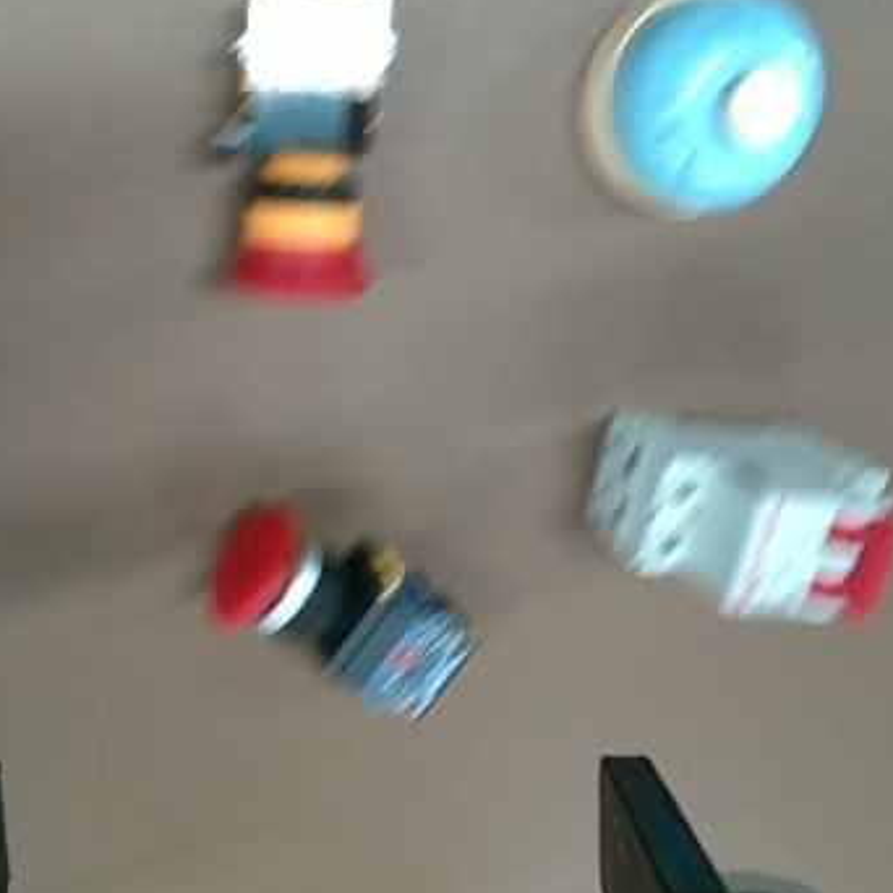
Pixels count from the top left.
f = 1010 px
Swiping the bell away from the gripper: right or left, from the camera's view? right
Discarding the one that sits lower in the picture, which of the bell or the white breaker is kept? the bell
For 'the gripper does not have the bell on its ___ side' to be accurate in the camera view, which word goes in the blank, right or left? left
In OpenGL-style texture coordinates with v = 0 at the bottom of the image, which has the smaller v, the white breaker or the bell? the white breaker
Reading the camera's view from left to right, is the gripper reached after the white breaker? no
